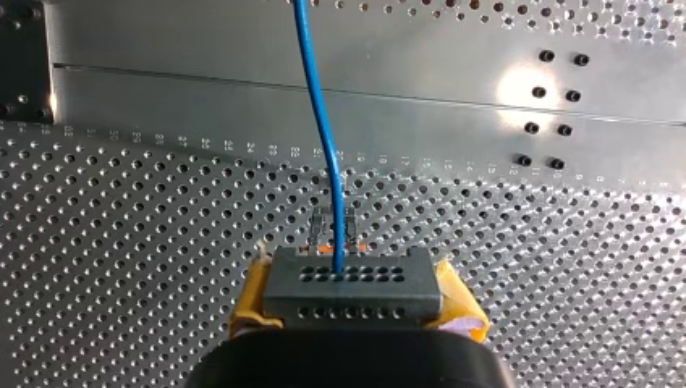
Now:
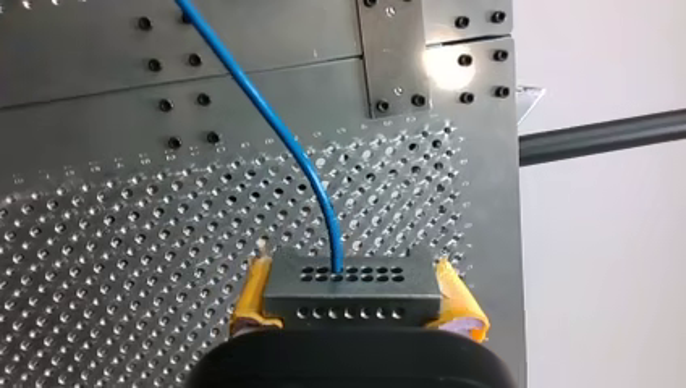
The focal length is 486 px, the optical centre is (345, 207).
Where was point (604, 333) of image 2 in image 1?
out of view
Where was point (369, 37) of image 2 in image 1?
out of view
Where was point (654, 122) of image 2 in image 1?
out of view
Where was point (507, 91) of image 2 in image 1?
out of view
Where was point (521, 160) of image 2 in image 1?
out of view
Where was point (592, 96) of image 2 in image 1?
out of view
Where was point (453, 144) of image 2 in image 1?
out of view
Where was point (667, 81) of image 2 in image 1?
out of view
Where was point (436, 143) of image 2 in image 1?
out of view
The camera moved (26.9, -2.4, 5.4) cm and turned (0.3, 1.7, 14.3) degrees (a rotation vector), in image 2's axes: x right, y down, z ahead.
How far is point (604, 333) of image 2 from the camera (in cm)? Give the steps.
Same point in image 1: out of view, so can't triangulate
Depth: about 93.8 cm
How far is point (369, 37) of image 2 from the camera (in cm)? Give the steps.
Same point in image 1: out of view, so can't triangulate
Depth: about 38.3 cm
